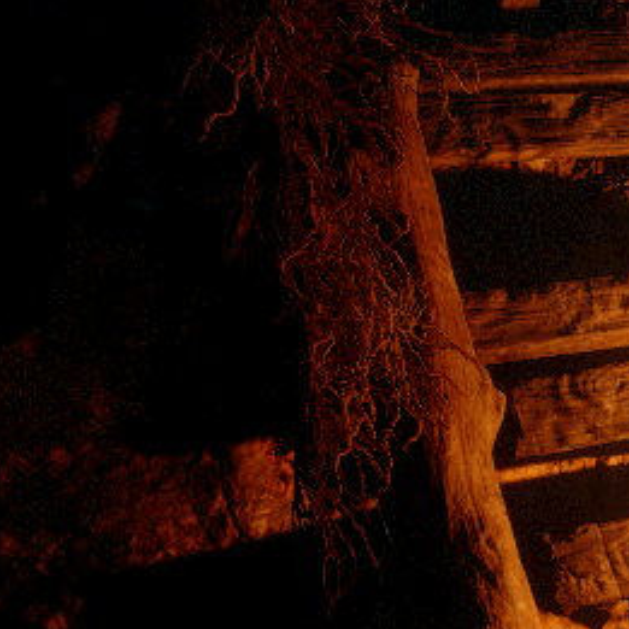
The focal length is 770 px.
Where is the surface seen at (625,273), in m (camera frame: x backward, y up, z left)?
(-2.53, 0.15, -1.04)

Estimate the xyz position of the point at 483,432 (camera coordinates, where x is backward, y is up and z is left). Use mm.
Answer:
(-1993, -307, -441)

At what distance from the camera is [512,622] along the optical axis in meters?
1.69

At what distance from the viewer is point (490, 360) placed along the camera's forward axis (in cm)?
239

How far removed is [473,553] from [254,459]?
0.96 meters

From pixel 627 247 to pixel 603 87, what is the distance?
0.58 m

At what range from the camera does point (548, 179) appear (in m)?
2.98

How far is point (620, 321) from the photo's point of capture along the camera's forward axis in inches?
96.3

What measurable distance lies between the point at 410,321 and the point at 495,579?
65cm

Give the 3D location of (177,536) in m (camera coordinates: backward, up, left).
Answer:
(-2.46, -0.69, 0.42)

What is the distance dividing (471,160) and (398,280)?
104 centimetres

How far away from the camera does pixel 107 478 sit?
2.48 metres

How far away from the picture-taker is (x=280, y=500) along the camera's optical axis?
254 centimetres

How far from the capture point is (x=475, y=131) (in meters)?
2.71

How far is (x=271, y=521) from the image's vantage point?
252 centimetres

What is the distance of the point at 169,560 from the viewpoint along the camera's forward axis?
2.44 meters
